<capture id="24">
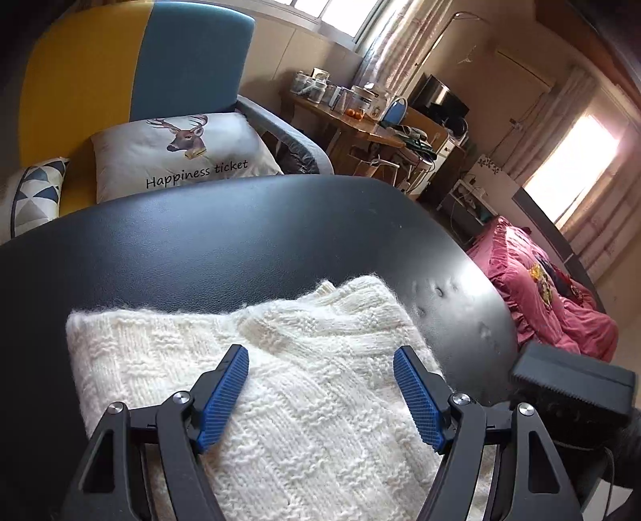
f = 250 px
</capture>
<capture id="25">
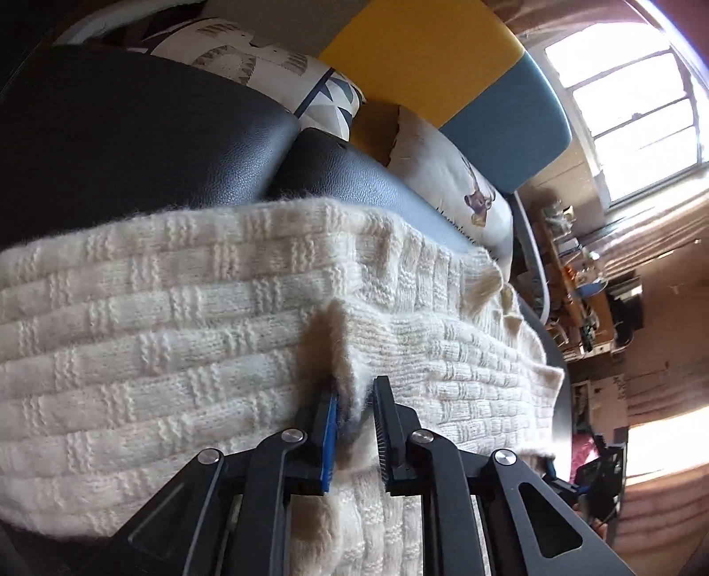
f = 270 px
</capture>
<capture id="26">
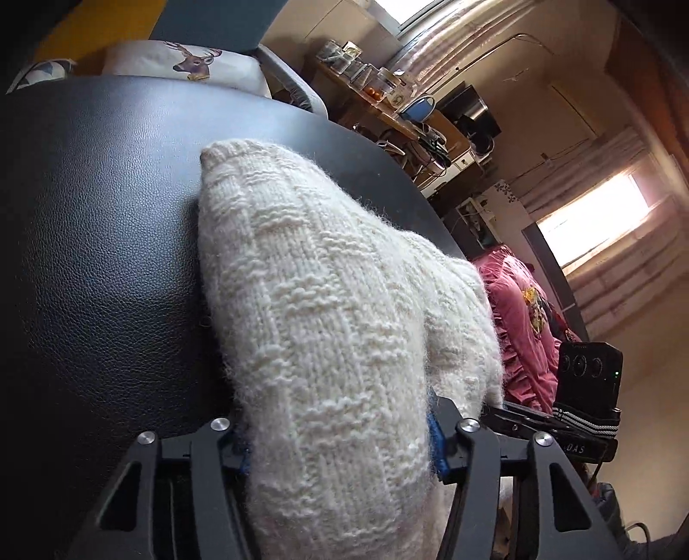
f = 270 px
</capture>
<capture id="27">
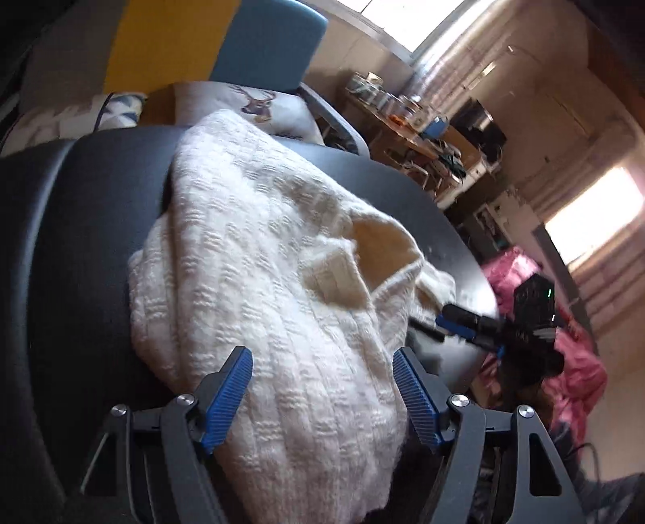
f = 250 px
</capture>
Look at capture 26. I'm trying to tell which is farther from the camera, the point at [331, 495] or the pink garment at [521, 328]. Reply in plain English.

Given the point at [331, 495] and the pink garment at [521, 328], the farther one from the lens is the pink garment at [521, 328].

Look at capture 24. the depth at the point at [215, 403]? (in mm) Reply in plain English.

The depth of the point at [215, 403] is 76 mm.

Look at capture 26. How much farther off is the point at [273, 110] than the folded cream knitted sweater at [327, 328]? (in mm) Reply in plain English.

How much farther the point at [273, 110] is than the folded cream knitted sweater at [327, 328] from the camera: 236 mm.

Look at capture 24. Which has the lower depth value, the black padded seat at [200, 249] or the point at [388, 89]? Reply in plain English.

Looking at the black padded seat at [200, 249] and the point at [388, 89], what sits nearer the lens is the black padded seat at [200, 249].

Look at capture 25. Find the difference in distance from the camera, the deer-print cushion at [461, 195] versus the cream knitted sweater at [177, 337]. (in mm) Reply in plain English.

With the cream knitted sweater at [177, 337] set to zero depth, the deer-print cushion at [461, 195] sits at 485 mm.

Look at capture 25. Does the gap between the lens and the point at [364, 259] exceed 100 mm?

Yes

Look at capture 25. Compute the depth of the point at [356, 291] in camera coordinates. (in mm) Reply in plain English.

From the lens, the point at [356, 291] is about 141 mm away.

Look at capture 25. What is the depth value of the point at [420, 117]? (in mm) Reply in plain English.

The z-distance from the camera to the point at [420, 117] is 559 mm.

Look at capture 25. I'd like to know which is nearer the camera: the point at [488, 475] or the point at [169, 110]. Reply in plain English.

Between the point at [488, 475] and the point at [169, 110], the lens is nearest to the point at [488, 475].

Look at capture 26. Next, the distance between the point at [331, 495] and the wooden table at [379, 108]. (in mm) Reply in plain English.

The actual distance between the point at [331, 495] and the wooden table at [379, 108] is close to 1158 mm.

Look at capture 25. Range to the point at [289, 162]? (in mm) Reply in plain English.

The point at [289, 162] is at a depth of 175 mm.

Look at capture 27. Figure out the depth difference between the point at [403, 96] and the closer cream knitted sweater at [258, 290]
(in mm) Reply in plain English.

The difference in camera distance, the point at [403, 96] minus the cream knitted sweater at [258, 290], is 899 mm.

